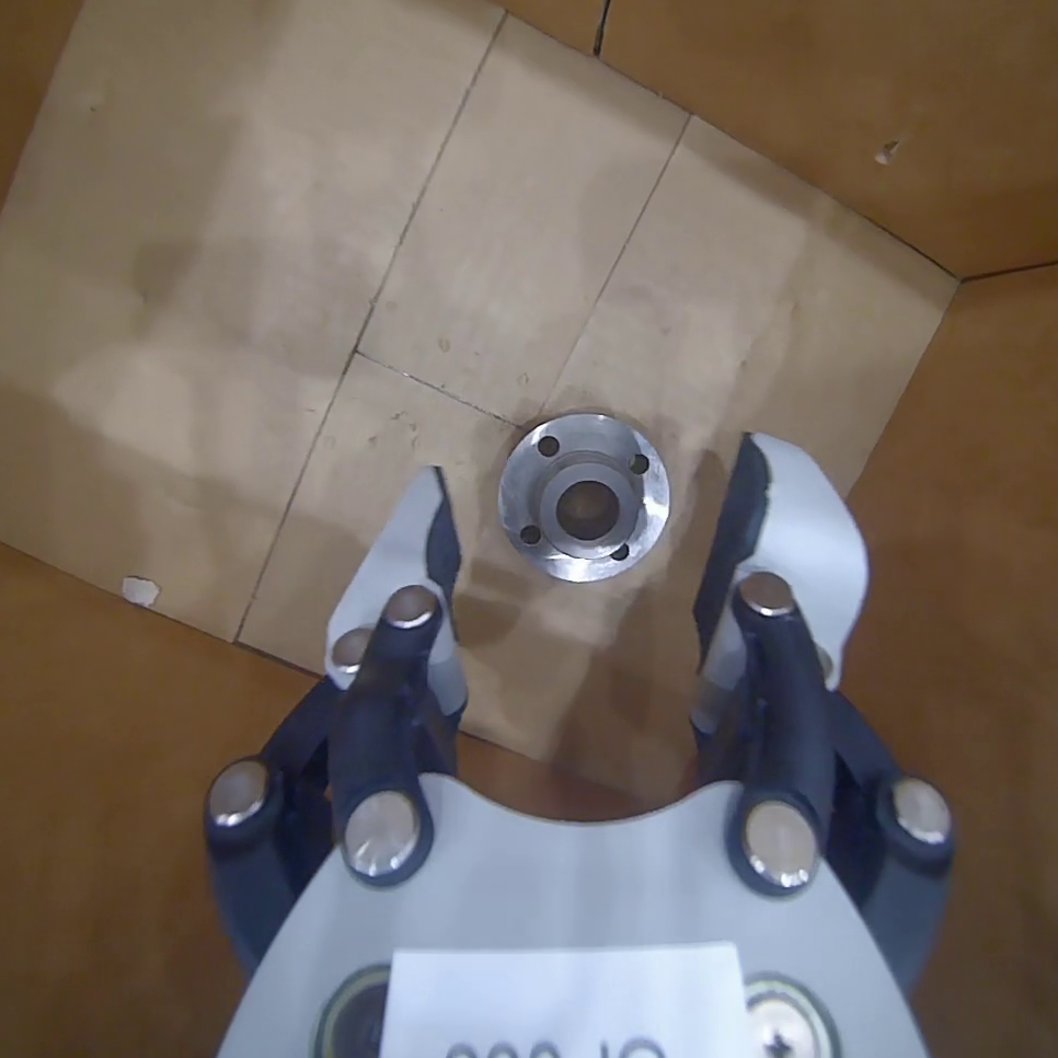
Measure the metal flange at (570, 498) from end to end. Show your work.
Real span ≈ 5.5 cm
Edges: (499, 503), (668, 492)
Apparent span = √((668 - 499)² + (503 - 492)²) = 169 px
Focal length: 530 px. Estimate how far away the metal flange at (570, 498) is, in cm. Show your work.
Distance from the camera = focal length × real span / apparent span = 530 × 5.5 / 169 = 17.2 cm
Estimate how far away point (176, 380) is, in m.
0.158
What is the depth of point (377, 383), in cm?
16.4
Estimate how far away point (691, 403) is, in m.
0.176
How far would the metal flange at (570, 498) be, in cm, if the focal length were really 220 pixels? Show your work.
Distance from the camera = focal length × real span / apparent span = 220 × 5.5 / 169 = 7.2 cm
